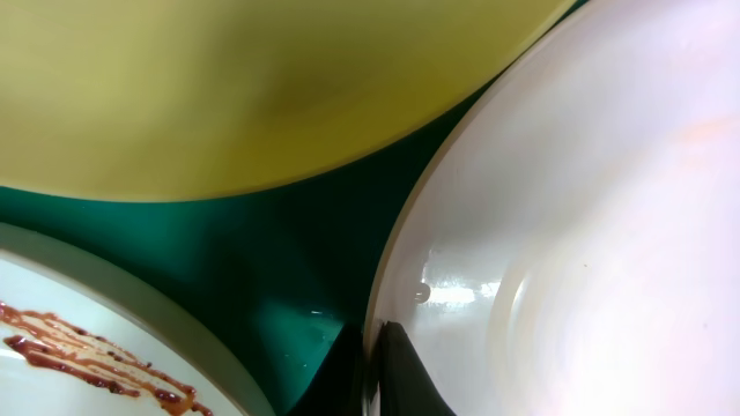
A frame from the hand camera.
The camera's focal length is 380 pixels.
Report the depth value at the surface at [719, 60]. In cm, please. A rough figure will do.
8
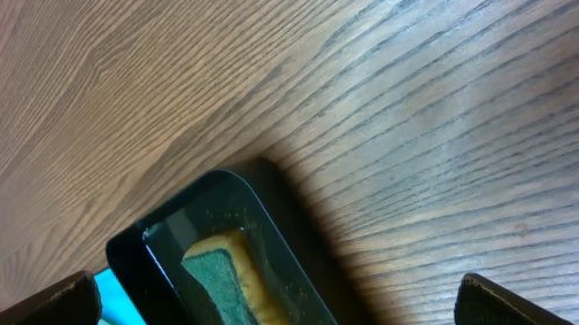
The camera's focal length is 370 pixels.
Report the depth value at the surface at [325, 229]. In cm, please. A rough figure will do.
25
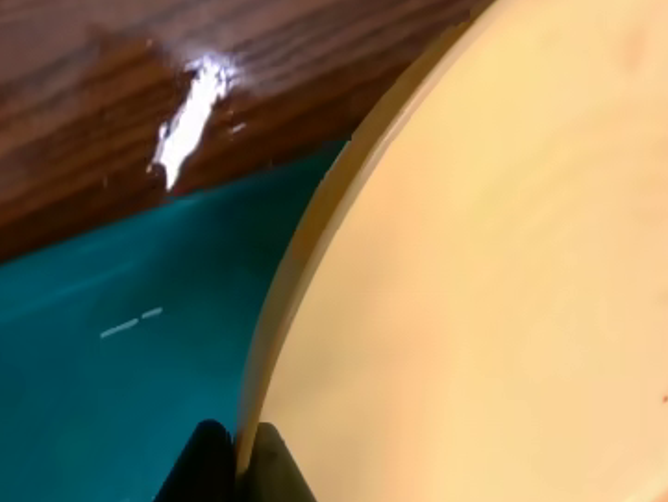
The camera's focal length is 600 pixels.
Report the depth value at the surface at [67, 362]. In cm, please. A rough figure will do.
19
